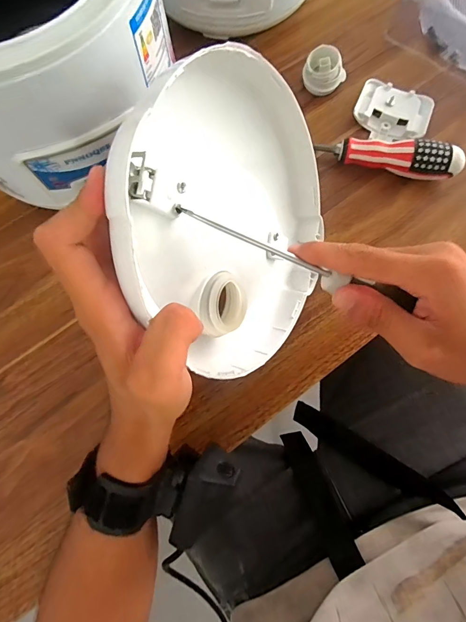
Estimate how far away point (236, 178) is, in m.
0.229
